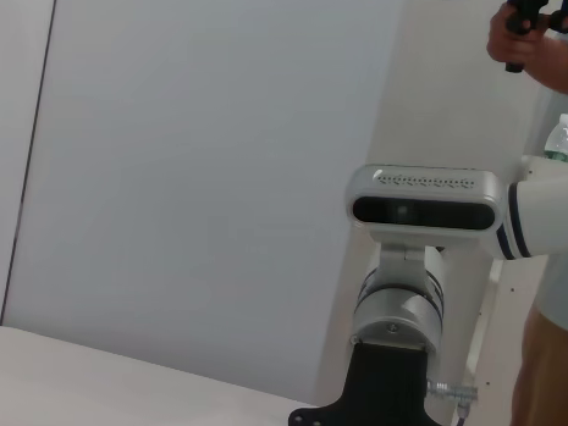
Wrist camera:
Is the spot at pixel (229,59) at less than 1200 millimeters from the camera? Yes
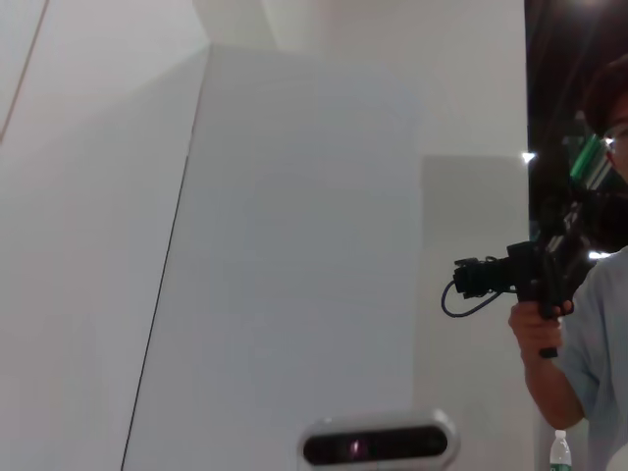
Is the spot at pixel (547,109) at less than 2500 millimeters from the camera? No
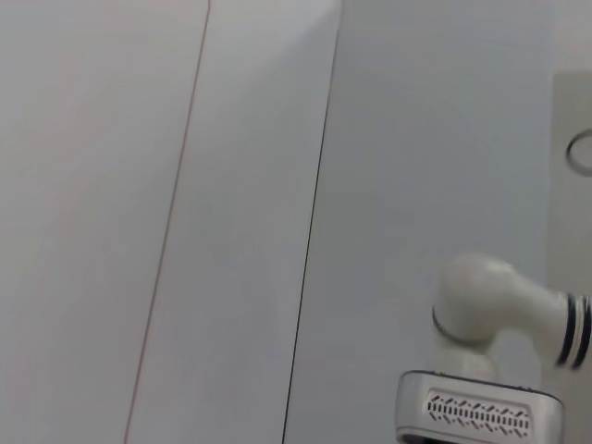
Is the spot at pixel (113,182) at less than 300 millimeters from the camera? No
